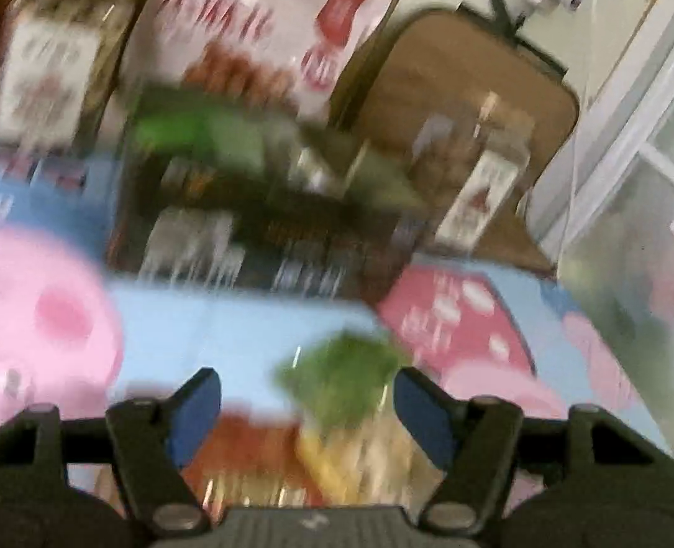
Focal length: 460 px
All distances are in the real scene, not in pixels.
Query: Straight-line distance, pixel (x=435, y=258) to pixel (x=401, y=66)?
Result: About 21.2 cm, straight-line.
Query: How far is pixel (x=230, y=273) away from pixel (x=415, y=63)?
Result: approx 34.2 cm
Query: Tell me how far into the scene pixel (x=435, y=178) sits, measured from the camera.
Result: About 41.8 cm.
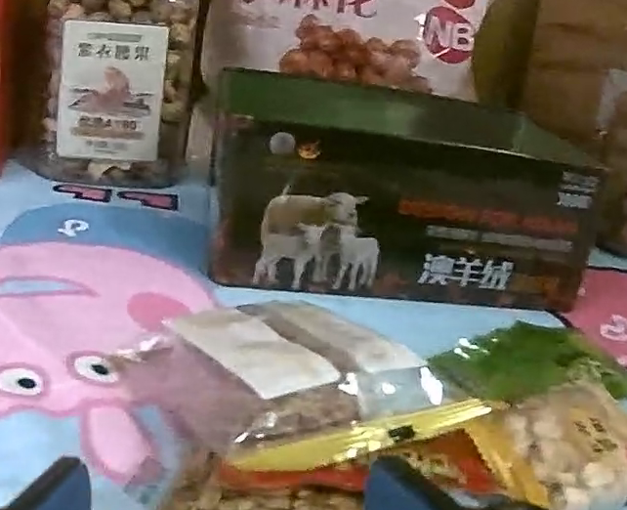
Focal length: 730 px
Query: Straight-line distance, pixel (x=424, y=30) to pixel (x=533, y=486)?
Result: About 33.7 cm, straight-line.
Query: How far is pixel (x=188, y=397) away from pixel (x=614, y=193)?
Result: approx 35.9 cm
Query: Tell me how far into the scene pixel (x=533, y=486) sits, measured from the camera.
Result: About 22.0 cm.
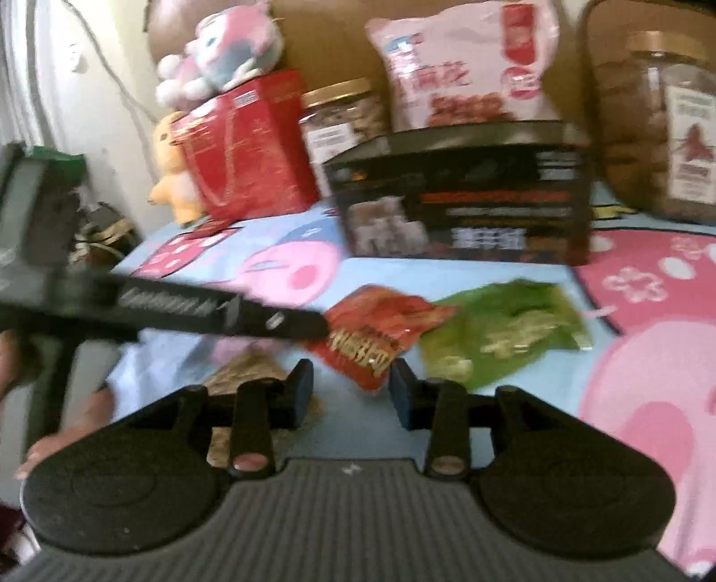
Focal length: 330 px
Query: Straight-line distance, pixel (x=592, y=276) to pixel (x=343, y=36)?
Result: About 42.5 cm, straight-line.
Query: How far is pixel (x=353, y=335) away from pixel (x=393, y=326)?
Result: approx 1.9 cm
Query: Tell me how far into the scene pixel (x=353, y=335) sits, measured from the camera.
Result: About 14.6 cm.
